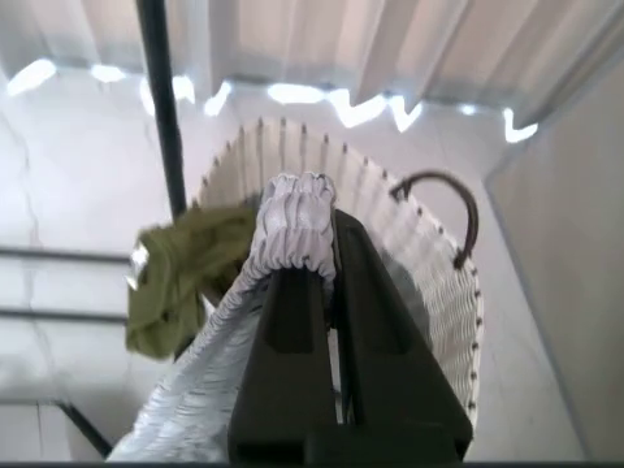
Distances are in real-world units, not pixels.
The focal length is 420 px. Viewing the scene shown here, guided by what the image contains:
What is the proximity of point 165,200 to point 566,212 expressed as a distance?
0.983 metres

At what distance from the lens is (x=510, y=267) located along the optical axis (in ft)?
3.787

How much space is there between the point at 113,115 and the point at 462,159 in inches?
41.76

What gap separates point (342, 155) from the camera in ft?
2.159

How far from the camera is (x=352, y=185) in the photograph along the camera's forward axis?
687 millimetres

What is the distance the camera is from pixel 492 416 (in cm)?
95.1

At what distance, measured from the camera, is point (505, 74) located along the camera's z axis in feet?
4.380

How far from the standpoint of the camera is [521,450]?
0.927m

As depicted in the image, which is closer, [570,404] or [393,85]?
[570,404]

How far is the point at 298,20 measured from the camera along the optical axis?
114.9cm

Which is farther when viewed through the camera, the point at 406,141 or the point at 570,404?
the point at 406,141

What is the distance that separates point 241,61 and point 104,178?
0.534 meters

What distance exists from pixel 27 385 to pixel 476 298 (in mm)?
840

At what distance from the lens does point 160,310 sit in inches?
18.04

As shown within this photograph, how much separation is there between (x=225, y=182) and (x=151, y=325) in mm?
247

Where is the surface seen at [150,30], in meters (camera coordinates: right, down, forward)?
(-0.161, -0.202, 0.406)

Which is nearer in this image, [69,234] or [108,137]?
[69,234]

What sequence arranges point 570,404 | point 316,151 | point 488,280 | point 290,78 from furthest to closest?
point 290,78
point 488,280
point 570,404
point 316,151

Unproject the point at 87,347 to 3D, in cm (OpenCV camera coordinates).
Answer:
(-47.1, 23.8, 84.8)

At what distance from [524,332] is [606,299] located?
0.205m

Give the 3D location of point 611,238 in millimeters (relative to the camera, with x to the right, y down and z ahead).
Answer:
(627, 9, 916)

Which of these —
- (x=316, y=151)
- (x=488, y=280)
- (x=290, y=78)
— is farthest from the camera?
(x=290, y=78)

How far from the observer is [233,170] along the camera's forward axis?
64.9 cm
